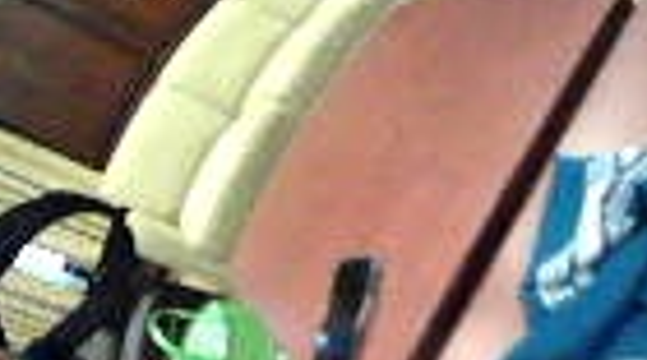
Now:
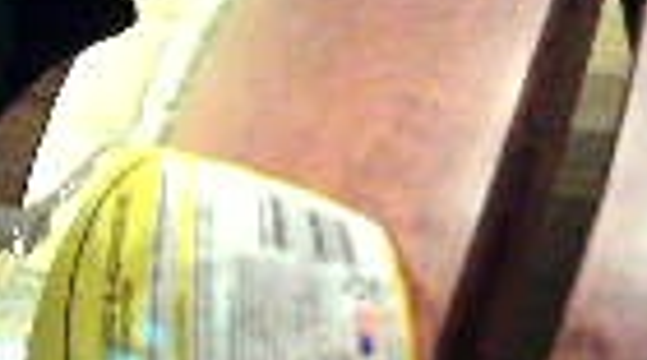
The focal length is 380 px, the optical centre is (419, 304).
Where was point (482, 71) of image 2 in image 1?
[505, 152]
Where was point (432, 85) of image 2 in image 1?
[487, 152]
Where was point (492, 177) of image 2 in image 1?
[500, 186]
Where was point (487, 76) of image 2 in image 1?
[506, 154]
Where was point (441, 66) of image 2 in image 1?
[492, 146]
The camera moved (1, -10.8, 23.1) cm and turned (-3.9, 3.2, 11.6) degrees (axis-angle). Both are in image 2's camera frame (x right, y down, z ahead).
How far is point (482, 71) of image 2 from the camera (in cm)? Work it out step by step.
Same point in image 1: (505, 152)
Lens distortion: too large to triangulate
Depth by eye ≈ 11.1 cm
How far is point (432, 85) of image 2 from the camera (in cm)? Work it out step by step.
Same point in image 1: (487, 152)
Lens distortion: too large to triangulate
Depth by eye ≈ 12.4 cm
